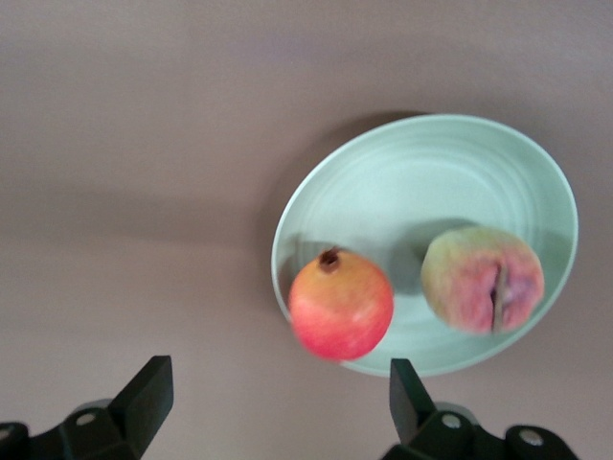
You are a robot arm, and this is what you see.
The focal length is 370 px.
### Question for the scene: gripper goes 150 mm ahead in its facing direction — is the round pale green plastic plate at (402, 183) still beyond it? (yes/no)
No

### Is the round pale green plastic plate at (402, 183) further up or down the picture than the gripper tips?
Up

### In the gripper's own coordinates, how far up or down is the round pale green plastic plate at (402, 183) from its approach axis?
Up 82 mm

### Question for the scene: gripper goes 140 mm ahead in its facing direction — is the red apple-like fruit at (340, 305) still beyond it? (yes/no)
No

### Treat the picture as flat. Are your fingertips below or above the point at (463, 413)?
Above

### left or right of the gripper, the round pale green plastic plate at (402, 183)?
Right

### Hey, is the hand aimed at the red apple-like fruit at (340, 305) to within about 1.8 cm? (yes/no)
No

